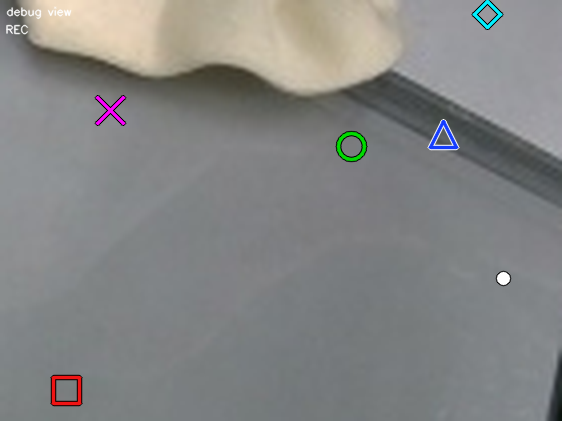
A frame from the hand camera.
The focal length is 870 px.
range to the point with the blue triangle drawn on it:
218 mm
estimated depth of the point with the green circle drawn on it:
205 mm
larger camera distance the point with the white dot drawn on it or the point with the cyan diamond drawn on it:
the point with the cyan diamond drawn on it
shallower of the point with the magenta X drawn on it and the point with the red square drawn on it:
the point with the red square drawn on it
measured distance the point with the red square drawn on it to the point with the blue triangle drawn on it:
112 mm
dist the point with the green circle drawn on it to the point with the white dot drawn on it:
43 mm
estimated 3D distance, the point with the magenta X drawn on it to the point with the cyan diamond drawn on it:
112 mm
